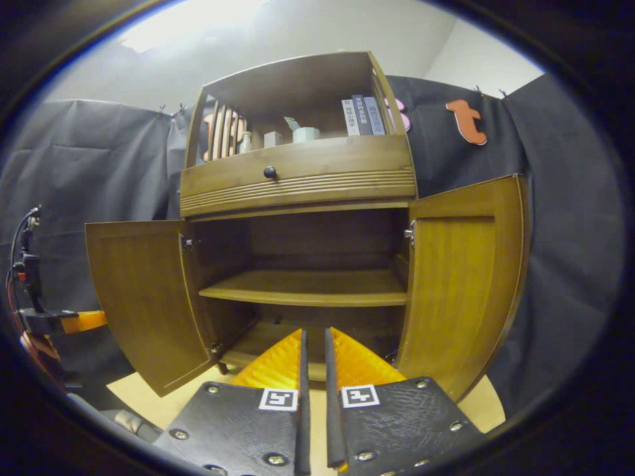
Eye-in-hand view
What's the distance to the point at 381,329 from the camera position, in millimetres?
651 mm
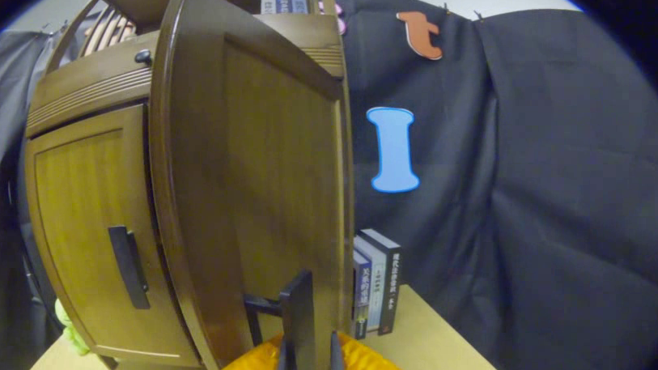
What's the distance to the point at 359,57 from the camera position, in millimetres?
714 mm
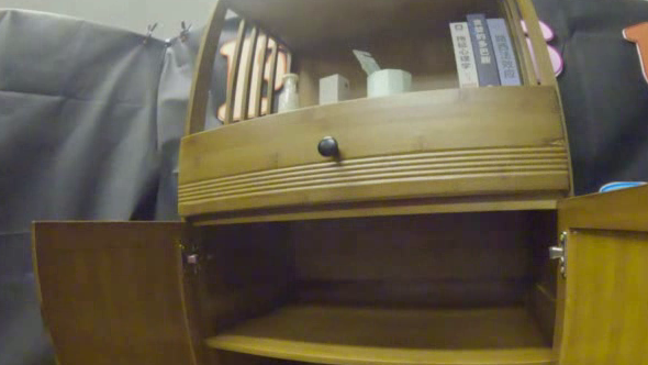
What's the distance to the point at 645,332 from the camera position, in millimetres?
127 mm
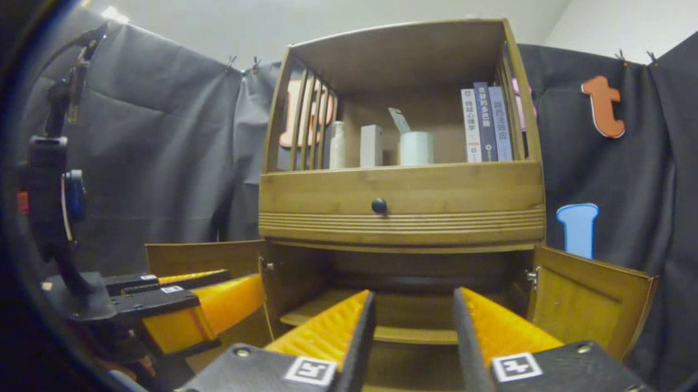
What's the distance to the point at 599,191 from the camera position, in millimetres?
523 mm
